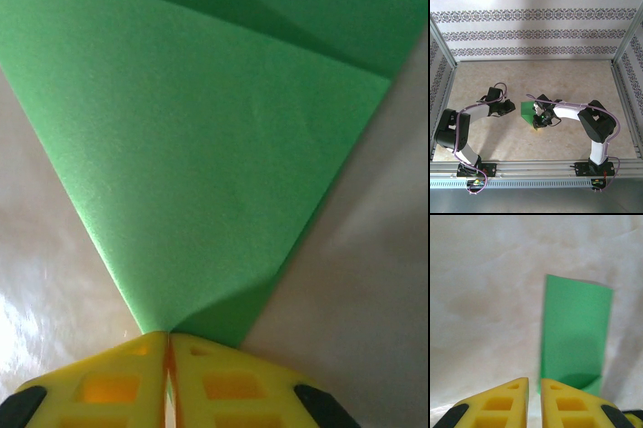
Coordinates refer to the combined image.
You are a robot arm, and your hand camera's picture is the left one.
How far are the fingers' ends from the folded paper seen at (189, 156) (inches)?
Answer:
2.0
